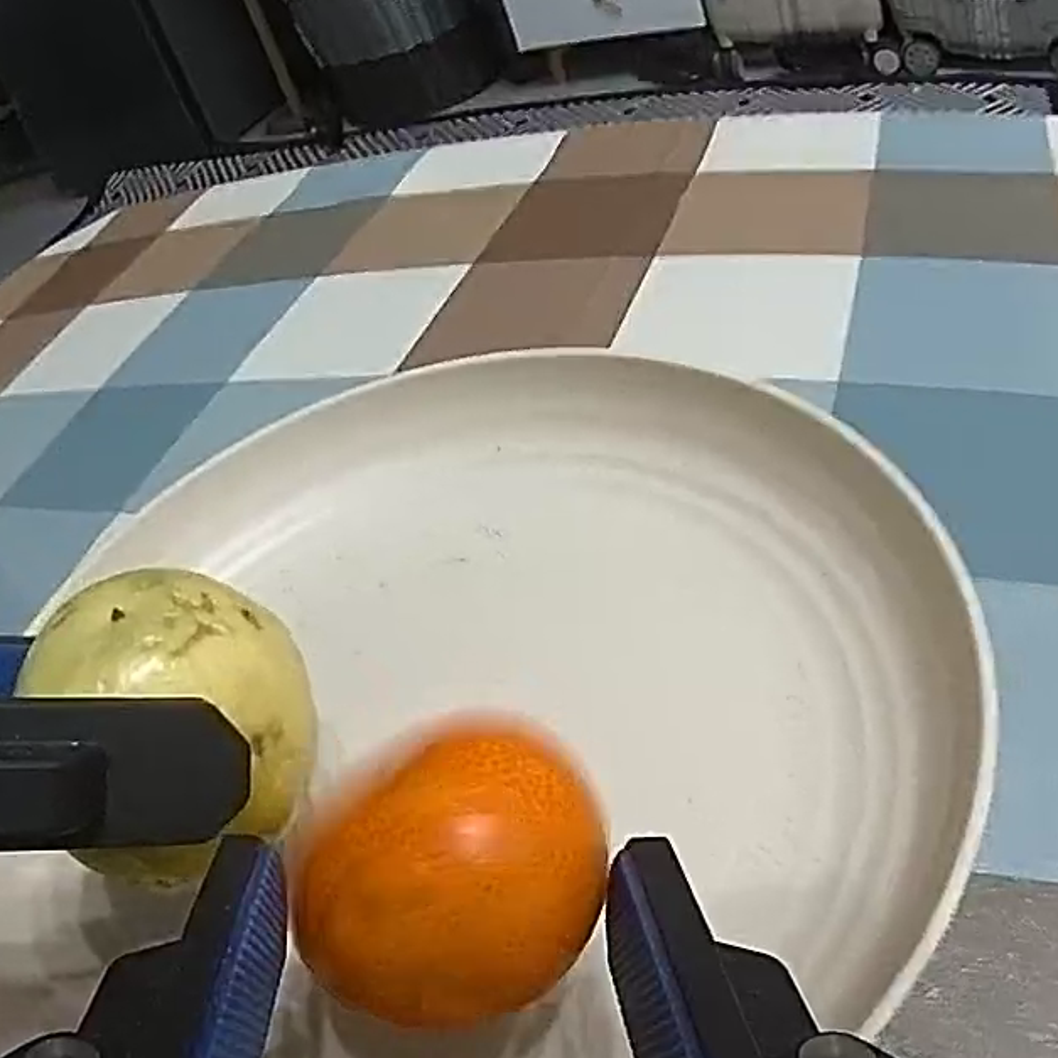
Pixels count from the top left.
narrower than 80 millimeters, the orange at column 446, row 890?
yes
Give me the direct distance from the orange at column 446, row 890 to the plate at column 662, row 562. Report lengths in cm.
It comes to 11.8 centimeters.
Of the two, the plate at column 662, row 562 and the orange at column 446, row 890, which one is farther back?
I'd go with the plate.
